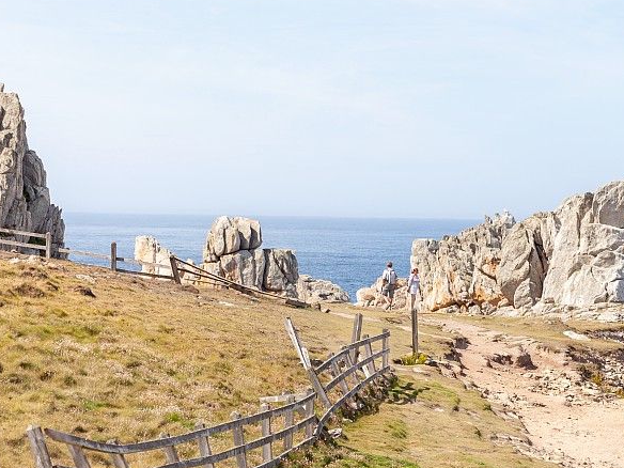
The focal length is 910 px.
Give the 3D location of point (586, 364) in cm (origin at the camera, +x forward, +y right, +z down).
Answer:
(4572, 1409, 675)

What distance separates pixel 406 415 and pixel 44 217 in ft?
145

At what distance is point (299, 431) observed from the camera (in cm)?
2408

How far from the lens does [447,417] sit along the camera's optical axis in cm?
3177

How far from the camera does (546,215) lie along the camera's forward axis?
2865 inches

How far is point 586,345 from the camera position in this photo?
49.2 m

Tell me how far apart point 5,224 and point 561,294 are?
39.0 m

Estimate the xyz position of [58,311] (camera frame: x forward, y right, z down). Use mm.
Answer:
(32686, -8859, 2715)

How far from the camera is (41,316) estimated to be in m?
31.5

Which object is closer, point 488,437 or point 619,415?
point 488,437

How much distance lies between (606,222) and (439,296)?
16290 mm

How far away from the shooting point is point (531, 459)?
28302 millimetres

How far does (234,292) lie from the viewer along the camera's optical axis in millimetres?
56014

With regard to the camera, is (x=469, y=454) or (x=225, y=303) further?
(x=225, y=303)

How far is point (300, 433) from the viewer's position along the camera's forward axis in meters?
24.4

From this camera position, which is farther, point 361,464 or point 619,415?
point 619,415

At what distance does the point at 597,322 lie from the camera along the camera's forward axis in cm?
5585

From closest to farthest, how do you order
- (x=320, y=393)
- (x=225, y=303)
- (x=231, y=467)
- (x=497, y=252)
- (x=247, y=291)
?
(x=231, y=467)
(x=320, y=393)
(x=225, y=303)
(x=247, y=291)
(x=497, y=252)

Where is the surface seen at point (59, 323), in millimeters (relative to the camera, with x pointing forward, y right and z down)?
(30874, -8332, 2954)

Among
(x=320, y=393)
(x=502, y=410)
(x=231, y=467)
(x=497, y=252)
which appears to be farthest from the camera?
(x=497, y=252)

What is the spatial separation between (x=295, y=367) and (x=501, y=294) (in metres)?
41.9

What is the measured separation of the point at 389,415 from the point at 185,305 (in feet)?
50.8

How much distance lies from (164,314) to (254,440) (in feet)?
58.0
